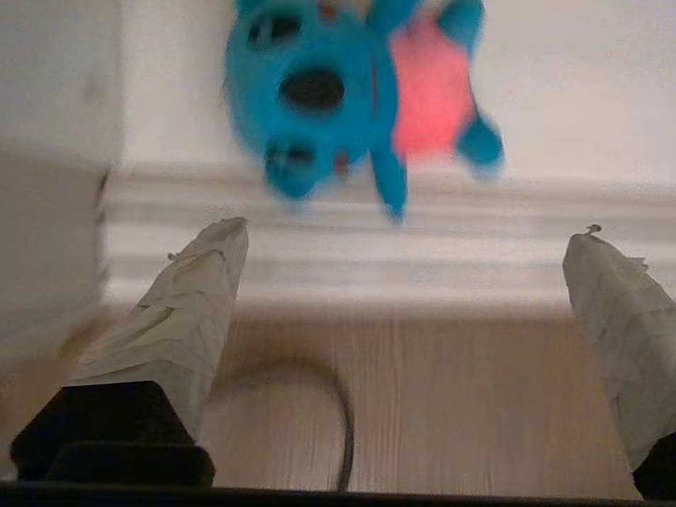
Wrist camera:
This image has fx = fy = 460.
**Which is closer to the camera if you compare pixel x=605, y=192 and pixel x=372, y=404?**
pixel x=605, y=192

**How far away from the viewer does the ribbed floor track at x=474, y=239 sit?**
15.2 inches

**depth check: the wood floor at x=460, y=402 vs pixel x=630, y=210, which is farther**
the wood floor at x=460, y=402

